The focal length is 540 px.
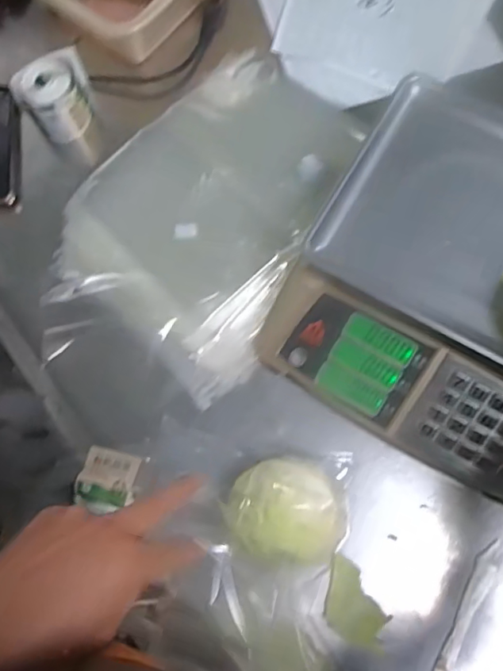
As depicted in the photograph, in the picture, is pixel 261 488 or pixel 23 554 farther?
pixel 261 488

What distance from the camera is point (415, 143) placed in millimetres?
523

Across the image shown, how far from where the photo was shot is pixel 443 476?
1.830 feet

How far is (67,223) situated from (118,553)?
485 mm

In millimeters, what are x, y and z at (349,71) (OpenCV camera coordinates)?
(132, -355, 721)

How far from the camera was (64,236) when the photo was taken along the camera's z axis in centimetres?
67.2

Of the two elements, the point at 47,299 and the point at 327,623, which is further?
the point at 47,299

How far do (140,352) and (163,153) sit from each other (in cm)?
25.5

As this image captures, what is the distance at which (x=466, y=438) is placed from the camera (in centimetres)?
53.6

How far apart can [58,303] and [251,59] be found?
415mm

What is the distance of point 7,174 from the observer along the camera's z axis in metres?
0.702

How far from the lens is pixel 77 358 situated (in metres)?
0.613

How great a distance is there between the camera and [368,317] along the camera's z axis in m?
0.542

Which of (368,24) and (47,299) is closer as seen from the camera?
(47,299)

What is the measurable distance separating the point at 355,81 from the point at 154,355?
453mm

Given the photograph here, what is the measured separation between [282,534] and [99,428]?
234mm

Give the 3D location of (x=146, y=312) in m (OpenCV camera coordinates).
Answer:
(-0.125, -0.028, 0.636)

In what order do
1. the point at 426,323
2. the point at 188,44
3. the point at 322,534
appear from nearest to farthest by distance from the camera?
the point at 322,534 → the point at 426,323 → the point at 188,44

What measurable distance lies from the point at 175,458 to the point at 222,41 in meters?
0.558

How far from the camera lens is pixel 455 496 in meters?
0.556

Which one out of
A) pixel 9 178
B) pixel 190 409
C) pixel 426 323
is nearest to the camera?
pixel 426 323

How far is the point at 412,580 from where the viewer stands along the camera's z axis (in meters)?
0.545

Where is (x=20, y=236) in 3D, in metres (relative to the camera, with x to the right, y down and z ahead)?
(-0.289, -0.123, 0.668)
